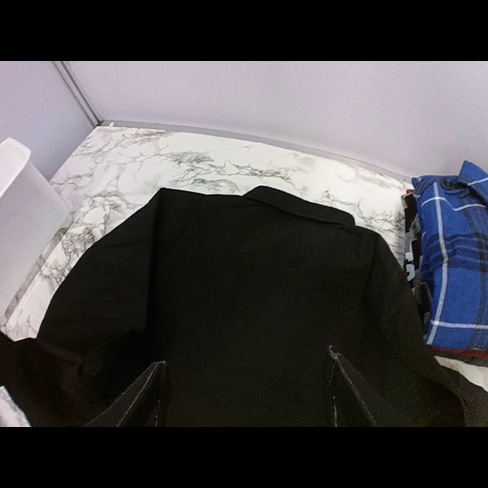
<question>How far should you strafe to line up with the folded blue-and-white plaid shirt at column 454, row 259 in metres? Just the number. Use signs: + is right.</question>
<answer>0.168</answer>
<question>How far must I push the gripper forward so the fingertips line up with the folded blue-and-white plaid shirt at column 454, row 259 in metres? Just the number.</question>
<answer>0.072</answer>
